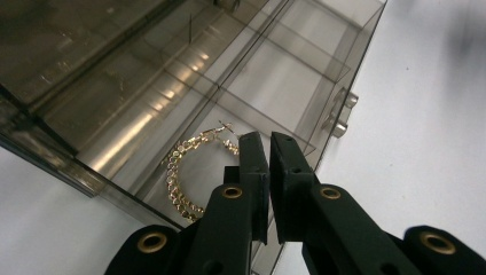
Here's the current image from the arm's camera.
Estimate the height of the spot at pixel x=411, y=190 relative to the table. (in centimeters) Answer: 0.0 cm
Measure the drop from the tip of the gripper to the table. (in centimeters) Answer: 3.6 cm
